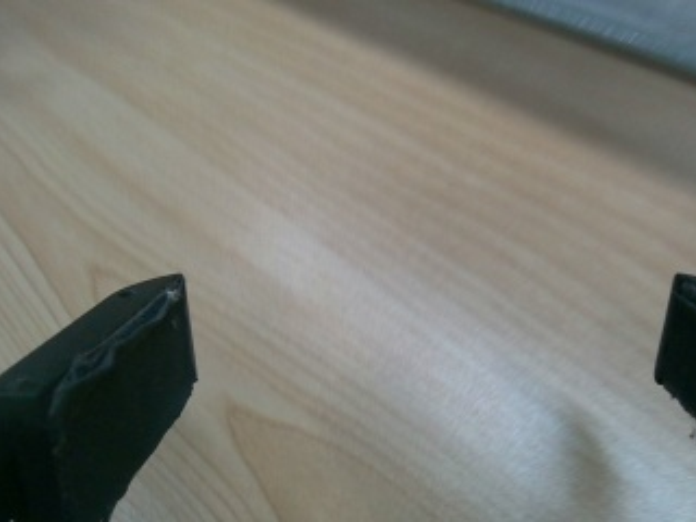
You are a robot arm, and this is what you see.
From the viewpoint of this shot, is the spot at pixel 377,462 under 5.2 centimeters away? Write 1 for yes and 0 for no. 0
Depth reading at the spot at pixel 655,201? 14.7 centimeters
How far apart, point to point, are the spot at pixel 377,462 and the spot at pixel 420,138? 11.5 centimeters
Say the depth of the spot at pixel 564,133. 16.8 centimeters
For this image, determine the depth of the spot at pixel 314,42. 22.1 centimeters
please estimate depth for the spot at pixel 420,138 17.7 centimeters
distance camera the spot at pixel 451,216 15.5 centimeters
